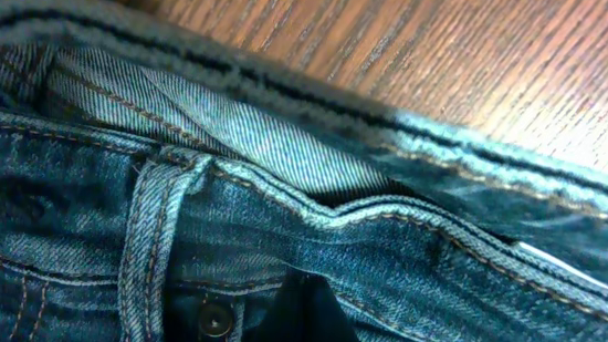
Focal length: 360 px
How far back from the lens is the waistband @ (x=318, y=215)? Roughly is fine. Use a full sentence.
The camera's distance to the waistband @ (x=318, y=215) comes out to 94 mm.
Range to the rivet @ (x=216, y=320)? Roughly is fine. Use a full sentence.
The z-distance from the camera to the rivet @ (x=216, y=320) is 103 mm.
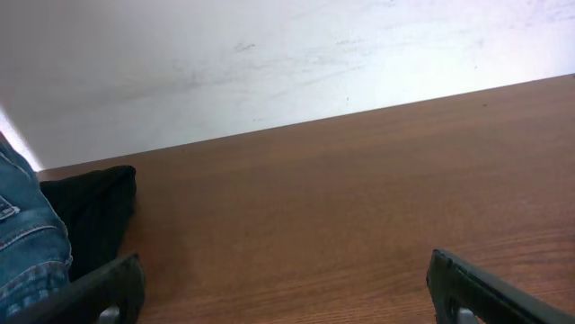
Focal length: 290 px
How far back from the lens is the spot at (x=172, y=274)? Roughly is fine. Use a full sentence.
The camera's distance to the spot at (x=172, y=274) comes out to 331 mm.
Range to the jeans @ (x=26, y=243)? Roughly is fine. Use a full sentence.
The z-distance from the camera to the jeans @ (x=26, y=243) is 244 mm.
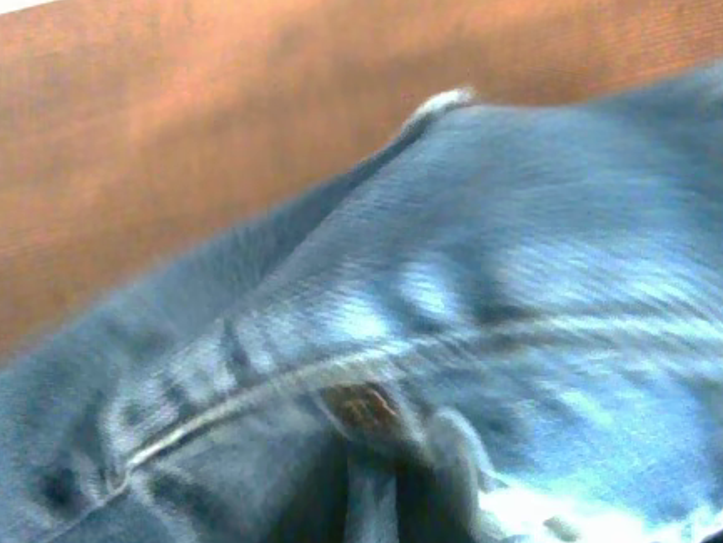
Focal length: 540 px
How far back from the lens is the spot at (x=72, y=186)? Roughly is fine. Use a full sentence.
The camera's distance to the spot at (x=72, y=186) comes out to 269 mm.
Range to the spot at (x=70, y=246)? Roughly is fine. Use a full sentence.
The z-distance from the camera to the spot at (x=70, y=246) is 261 mm.
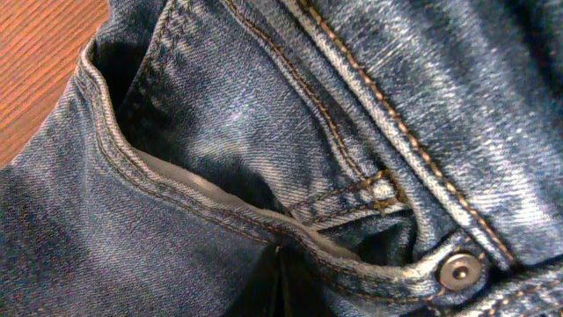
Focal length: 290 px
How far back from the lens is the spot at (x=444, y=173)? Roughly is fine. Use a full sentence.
The camera's distance to the spot at (x=444, y=173) comes out to 68 mm.
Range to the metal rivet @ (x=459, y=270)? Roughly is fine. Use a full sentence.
The z-distance from the camera to the metal rivet @ (x=459, y=270) is 73 mm.
